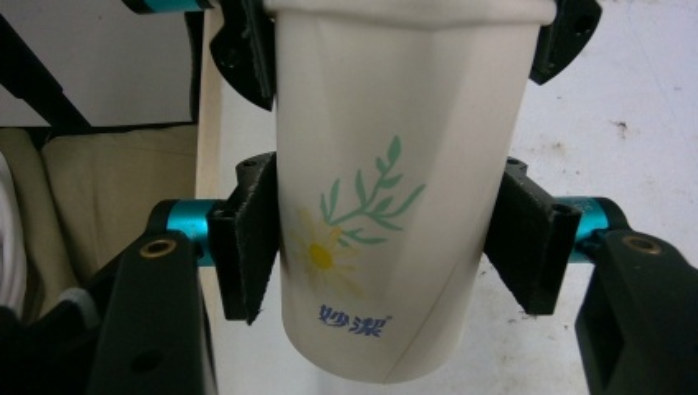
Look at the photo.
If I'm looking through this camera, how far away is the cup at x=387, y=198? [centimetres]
6.2 centimeters
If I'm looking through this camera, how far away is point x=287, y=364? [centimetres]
17.6 centimeters
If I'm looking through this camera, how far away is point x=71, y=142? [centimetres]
32.5 centimeters
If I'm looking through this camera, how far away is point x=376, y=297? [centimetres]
7.0 centimeters
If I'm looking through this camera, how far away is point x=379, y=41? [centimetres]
5.4 centimeters
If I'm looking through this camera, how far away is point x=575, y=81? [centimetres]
24.3 centimeters
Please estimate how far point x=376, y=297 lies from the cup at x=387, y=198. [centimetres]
2.1 centimeters
